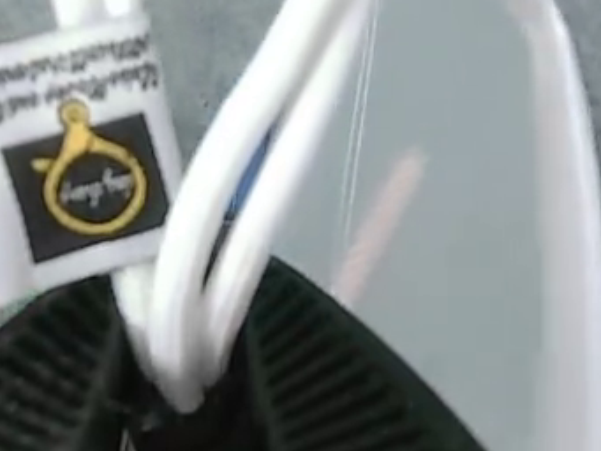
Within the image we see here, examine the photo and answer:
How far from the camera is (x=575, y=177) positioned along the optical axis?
0.32 meters

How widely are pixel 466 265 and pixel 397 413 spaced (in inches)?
8.80

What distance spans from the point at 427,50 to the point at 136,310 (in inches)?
9.40

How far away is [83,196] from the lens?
0.10 metres

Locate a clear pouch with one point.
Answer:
(471,208)

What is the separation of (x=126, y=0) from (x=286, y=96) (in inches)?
0.96

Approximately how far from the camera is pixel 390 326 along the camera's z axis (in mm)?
311

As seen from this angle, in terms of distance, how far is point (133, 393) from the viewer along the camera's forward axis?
109 mm

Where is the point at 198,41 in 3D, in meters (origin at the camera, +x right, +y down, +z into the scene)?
(-0.041, -0.075, 0.318)

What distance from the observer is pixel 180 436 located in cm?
11.2

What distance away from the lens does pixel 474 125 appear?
31.8 cm

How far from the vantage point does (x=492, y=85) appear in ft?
1.05

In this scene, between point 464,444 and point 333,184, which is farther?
point 333,184

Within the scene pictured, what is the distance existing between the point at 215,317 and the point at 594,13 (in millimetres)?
269

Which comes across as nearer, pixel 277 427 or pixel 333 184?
pixel 277 427

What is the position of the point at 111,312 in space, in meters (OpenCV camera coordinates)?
(-0.025, 0.012, 0.108)

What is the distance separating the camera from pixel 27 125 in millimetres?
96

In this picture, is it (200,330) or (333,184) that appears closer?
(200,330)
